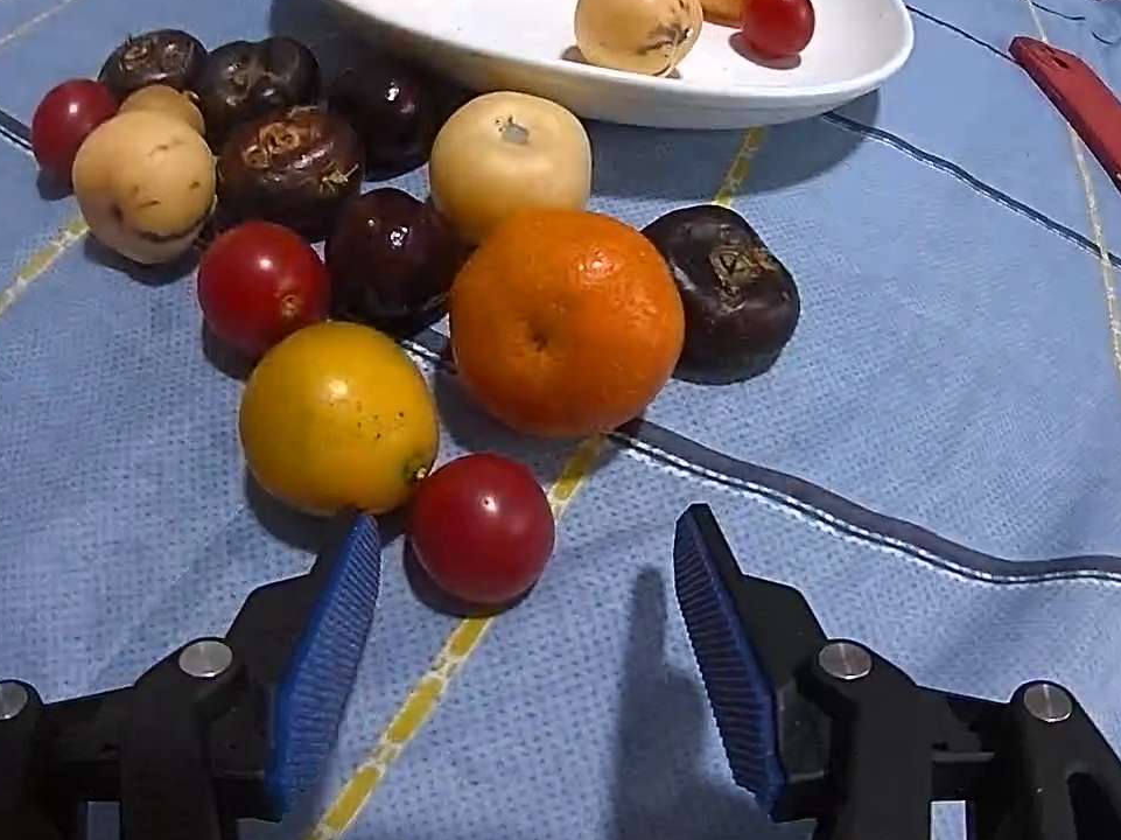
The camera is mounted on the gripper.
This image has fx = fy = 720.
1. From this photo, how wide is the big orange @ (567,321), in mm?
Approx. 45 mm
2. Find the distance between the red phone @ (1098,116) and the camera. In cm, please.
Approx. 28.8 cm
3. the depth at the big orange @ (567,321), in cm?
Approx. 12.9 cm
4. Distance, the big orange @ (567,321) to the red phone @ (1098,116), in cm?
Approx. 36.4 cm
